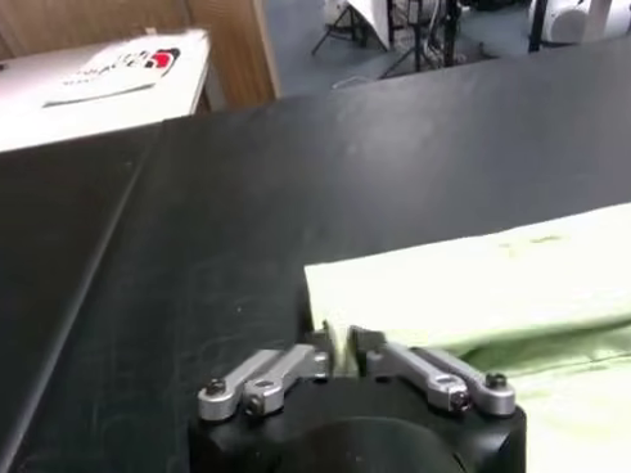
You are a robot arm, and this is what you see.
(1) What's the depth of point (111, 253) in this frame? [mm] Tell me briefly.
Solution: The depth is 387 millimeters.
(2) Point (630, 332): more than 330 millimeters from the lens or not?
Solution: no
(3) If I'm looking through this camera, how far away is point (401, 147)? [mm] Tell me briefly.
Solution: It's about 449 millimeters away.
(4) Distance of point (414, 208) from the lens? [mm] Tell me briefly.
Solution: About 370 millimeters.
